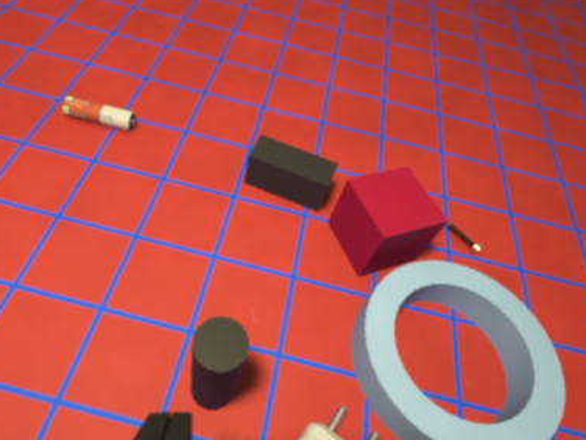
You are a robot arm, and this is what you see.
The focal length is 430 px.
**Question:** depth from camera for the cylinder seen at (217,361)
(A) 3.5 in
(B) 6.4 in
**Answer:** (B)

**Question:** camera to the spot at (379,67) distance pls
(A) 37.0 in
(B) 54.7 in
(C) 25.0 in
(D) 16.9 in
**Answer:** (D)

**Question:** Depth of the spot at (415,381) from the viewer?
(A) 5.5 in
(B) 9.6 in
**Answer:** (B)

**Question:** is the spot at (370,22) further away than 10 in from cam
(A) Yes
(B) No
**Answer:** (A)

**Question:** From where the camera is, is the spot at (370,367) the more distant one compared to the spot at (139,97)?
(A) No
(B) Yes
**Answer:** (A)

